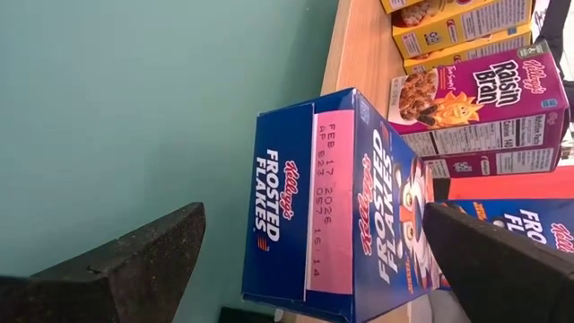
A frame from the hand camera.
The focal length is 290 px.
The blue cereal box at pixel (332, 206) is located 3.4 centimeters from the end effector's fingertips.
